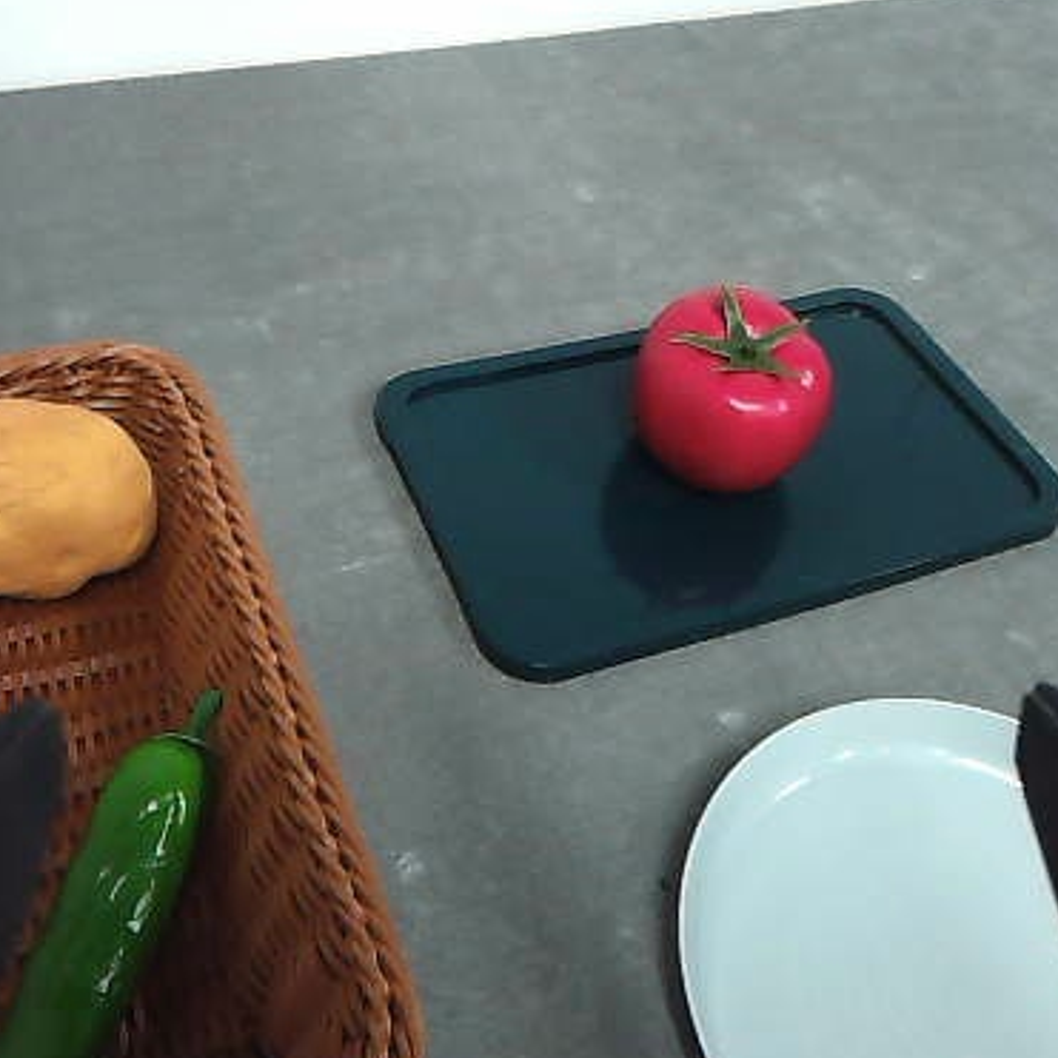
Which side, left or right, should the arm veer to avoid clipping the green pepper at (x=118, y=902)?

right

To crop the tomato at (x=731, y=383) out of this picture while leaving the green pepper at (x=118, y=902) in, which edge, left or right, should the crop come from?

right

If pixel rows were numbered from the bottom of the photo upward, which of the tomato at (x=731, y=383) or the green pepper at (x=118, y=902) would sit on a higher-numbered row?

the tomato

